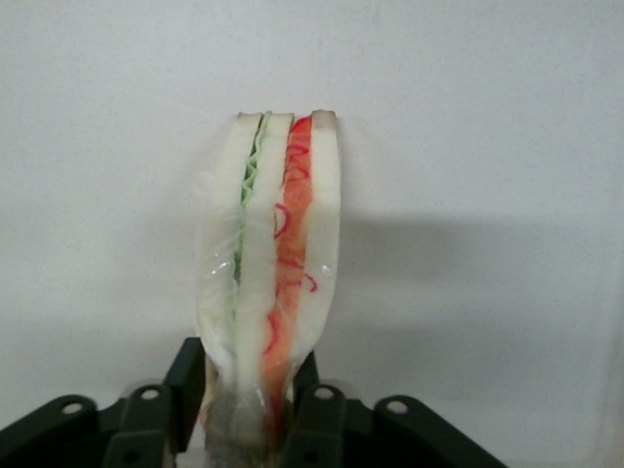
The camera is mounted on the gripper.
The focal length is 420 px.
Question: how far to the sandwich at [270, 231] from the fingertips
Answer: 55 mm

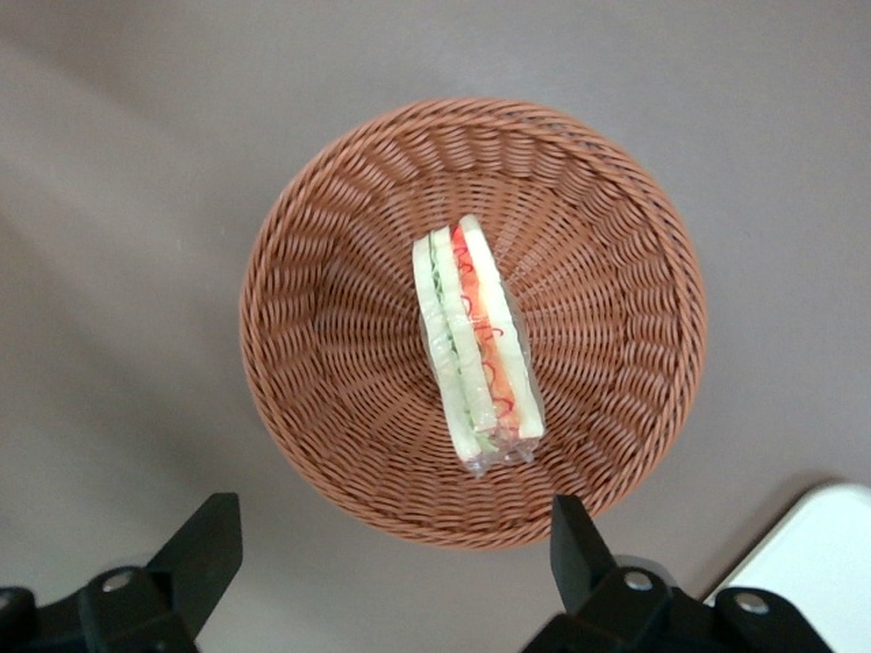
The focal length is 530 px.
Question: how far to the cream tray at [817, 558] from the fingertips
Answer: 406 mm

